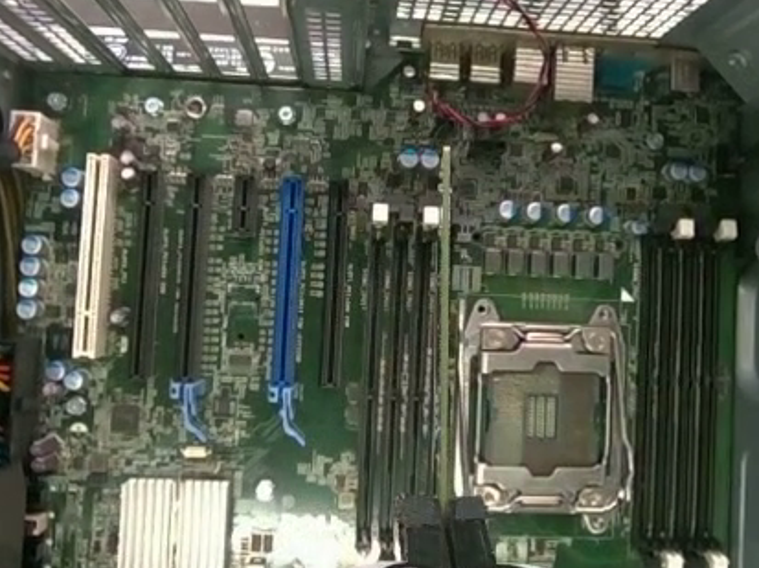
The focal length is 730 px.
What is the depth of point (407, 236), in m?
0.321
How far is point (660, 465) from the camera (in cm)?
32.6
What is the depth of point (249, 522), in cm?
31.3
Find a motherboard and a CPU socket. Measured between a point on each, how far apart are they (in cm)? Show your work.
Motherboard: at (320, 306), depth: about 32.0 cm
CPU socket: at (544, 434), depth: about 32.3 cm
Offset in the image plane: about 11.5 cm
Depth offset = 32.3 - 32.0 = 0.3 cm
Total distance = sqrt(offset in the image plane^2 + depth offset^2) = sqrt(11.5^2 + 0.3^2) = 11.5 cm
